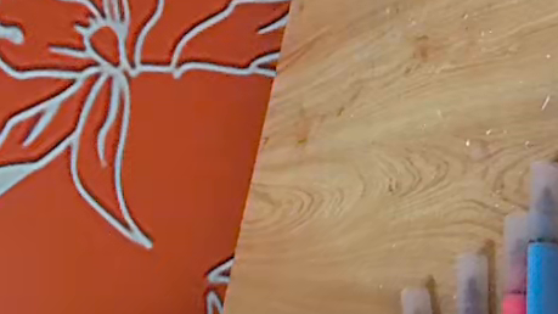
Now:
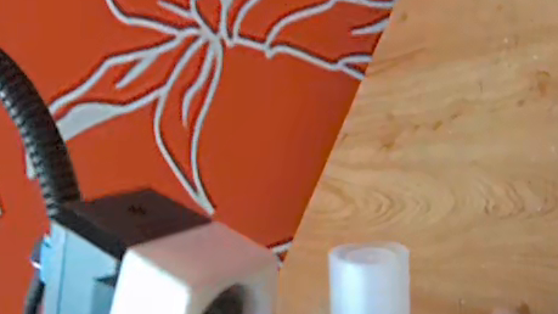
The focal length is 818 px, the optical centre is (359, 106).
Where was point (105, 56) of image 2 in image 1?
[6, 117]
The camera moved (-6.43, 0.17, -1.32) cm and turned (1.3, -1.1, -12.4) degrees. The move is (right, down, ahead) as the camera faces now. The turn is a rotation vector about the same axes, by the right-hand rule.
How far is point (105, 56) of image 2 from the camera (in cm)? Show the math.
In image 1: (6, 117)
Lens distortion: small
With the camera's turn undone = (6, 117) rotated by (-1.3, 1.1, 12.4) degrees = (28, 62)
Disparity in x = 28 - 105 = -77 px
Pixels from centre = 28 - 359 = -331 px
Depth = (focal length · move right - pixels from centre · move ahead) / disparity = (818 · (-6.43) - (-331) · (-1.32)) / (-77) = (-5259.74 - 436.92) / (-77) = -5696.66 / (-77) = 74.0 cm
